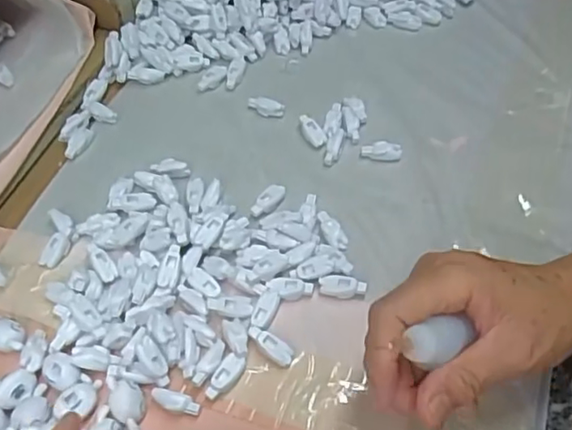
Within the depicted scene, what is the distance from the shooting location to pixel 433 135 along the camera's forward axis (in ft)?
1.443

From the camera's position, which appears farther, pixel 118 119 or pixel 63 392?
pixel 118 119

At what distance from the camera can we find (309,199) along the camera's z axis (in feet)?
1.316

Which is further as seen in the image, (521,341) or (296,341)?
(296,341)

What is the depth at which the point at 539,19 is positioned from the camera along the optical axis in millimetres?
514

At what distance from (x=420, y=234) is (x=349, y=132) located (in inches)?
3.78

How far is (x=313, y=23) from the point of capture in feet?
1.661

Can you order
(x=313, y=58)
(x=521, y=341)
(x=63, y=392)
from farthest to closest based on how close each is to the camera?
(x=313, y=58) → (x=63, y=392) → (x=521, y=341)

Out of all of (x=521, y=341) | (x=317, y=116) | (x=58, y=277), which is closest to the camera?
(x=521, y=341)

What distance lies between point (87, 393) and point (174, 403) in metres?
0.050

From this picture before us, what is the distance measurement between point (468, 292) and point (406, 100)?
22.3 cm

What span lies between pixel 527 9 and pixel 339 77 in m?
0.189

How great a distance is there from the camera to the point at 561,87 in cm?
46.5

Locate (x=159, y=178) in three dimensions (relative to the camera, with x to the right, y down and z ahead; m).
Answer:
(-0.089, -0.026, 0.414)

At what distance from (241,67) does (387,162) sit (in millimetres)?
149

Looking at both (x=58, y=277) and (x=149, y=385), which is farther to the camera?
(x=58, y=277)

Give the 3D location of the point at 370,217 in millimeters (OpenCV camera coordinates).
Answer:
(58, 1, 403)

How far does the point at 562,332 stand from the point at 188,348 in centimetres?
19.8

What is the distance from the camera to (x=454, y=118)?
0.449 m

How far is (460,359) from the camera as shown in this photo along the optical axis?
266mm

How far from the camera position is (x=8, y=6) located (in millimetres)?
495

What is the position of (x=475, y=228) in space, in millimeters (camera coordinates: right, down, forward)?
(128, 9, 398)

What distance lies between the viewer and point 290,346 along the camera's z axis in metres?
0.348
